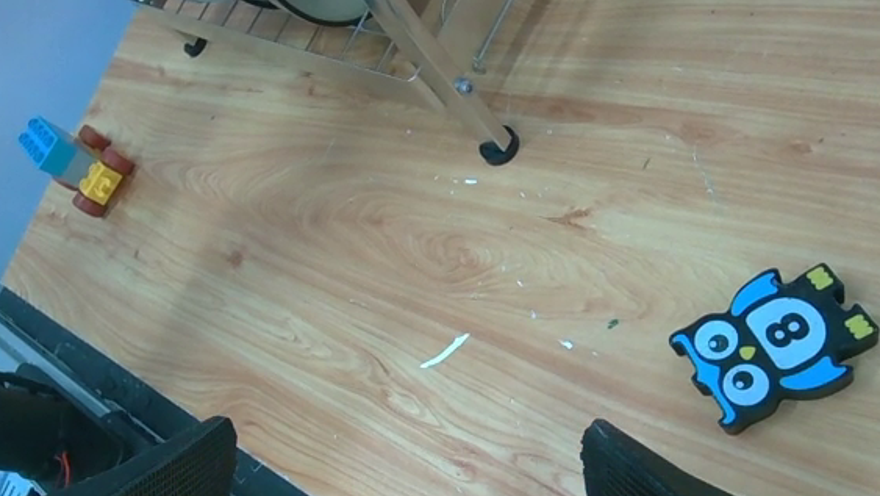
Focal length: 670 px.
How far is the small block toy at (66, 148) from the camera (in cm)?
57.3
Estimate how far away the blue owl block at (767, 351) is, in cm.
25.7
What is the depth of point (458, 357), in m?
0.374
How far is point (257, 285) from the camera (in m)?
0.482
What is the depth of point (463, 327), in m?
0.378
